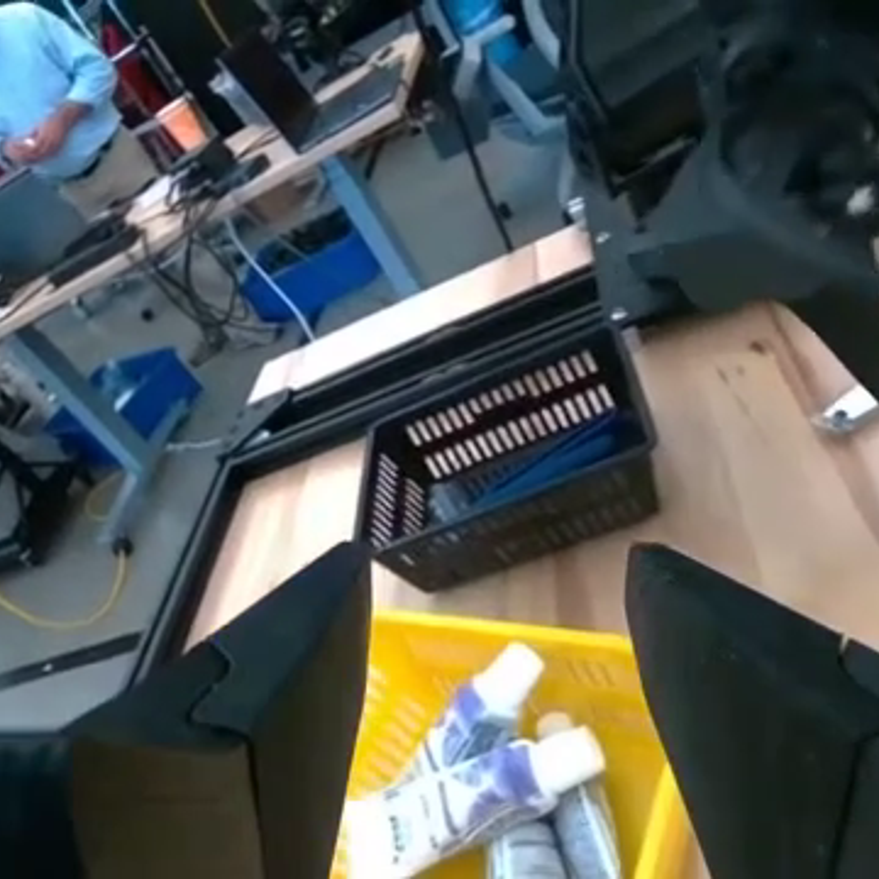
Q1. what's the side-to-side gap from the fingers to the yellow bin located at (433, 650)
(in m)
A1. About 0.01 m left, I think.

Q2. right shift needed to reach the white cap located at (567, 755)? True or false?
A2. true

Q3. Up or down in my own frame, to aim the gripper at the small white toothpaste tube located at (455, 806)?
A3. The gripper should go down.

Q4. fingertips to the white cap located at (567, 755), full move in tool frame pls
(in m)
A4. The gripper should go 0.04 m right, 0.13 m down and 0.12 m forward.

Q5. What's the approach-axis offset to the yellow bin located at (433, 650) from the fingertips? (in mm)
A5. 186 mm along the approach axis.

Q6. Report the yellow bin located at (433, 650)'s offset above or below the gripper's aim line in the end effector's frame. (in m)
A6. It's 0.14 m down.

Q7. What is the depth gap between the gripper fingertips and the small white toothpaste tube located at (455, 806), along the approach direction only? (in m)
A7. Around 0.11 m to go.

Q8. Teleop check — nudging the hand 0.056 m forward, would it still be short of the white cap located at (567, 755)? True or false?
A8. true

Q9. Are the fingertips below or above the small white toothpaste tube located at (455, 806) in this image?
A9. The fingertips appear above the small white toothpaste tube located at (455, 806) in the image.

